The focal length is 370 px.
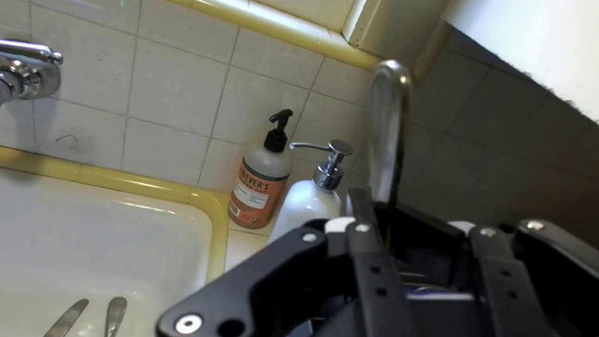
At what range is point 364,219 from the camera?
5.24 inches

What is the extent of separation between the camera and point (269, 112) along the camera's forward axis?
0.504 m

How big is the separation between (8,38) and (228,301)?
1.590 feet

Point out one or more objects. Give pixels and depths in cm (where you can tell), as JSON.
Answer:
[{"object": "knife handle", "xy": [387, 132]}, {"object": "orange-label soap bottle", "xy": [259, 188], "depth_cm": 49.7}, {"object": "white pump bottle", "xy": [307, 203], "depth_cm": 42.1}]

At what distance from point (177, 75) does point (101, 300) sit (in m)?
0.358

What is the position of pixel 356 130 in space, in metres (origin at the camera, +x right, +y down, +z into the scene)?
(0.082, -0.054, 0.533)

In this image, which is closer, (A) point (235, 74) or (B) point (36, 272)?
(A) point (235, 74)

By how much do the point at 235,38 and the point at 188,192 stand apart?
0.240 metres

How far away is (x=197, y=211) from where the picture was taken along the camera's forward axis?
1.809 feet

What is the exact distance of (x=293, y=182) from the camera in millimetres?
560

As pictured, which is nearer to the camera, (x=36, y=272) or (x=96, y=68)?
(x=96, y=68)

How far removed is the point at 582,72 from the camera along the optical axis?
26.1 cm

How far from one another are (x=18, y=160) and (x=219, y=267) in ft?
1.009

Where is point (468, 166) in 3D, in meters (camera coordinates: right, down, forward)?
(0.274, -0.003, 0.602)

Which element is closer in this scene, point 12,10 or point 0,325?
point 12,10

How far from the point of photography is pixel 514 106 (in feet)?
1.765

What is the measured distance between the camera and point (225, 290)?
0.312ft

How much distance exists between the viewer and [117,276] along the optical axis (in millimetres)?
572
